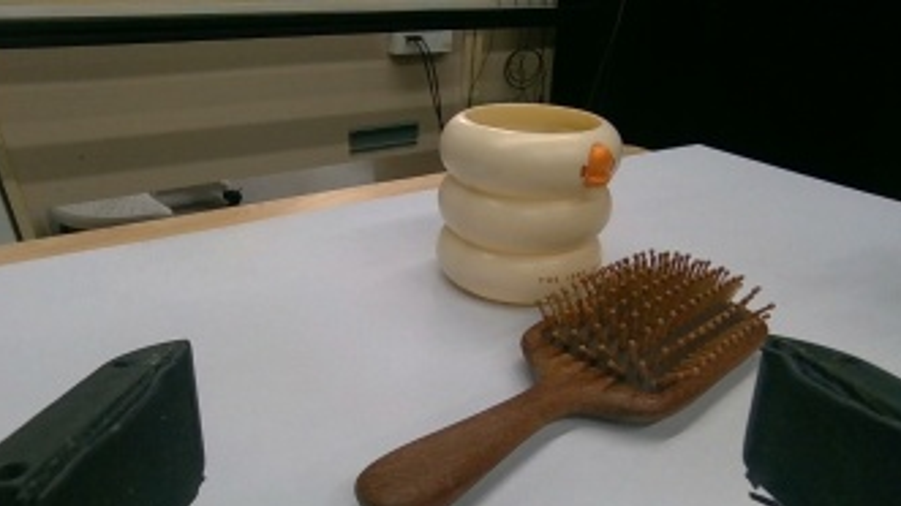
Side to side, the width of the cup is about 0.097 metres.
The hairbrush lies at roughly 0.262 metres from the camera.
